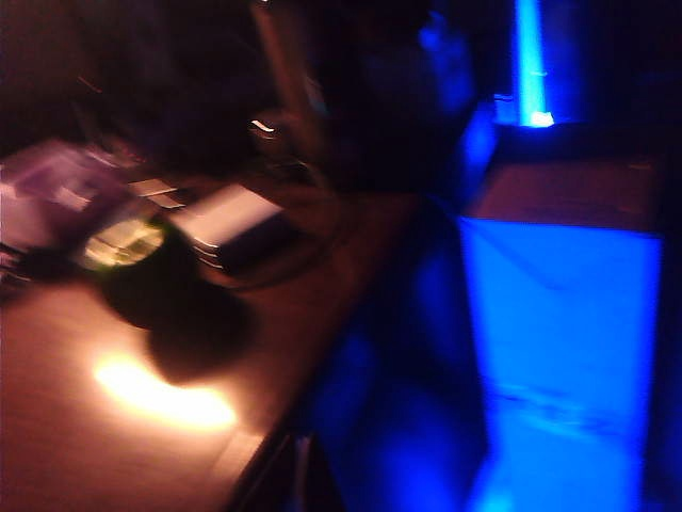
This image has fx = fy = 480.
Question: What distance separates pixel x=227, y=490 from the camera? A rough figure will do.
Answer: The camera is 0.25 meters from pixel x=227, y=490.

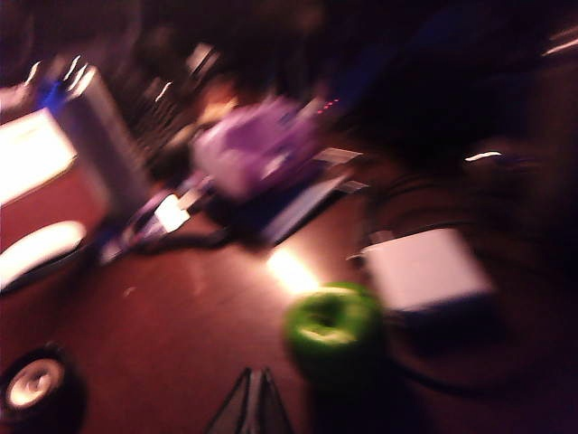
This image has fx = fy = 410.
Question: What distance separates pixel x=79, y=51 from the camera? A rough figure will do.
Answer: The camera is 1.02 meters from pixel x=79, y=51.

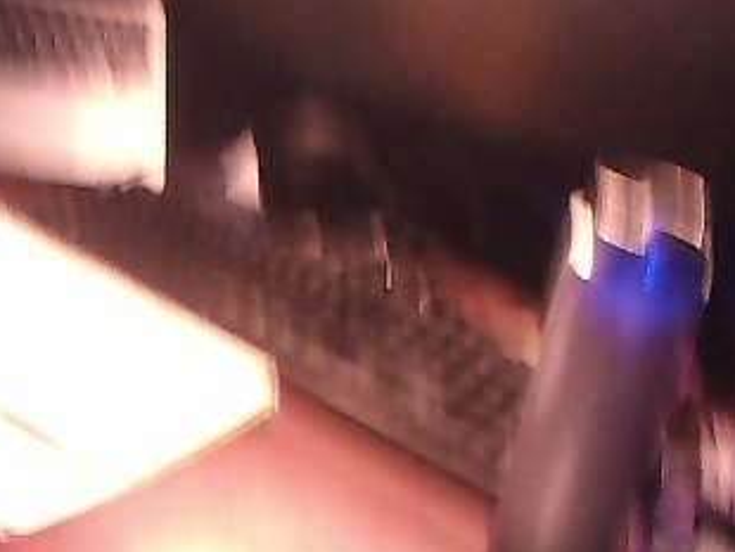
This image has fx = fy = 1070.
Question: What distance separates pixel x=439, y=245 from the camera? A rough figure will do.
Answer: The camera is 0.96 meters from pixel x=439, y=245.

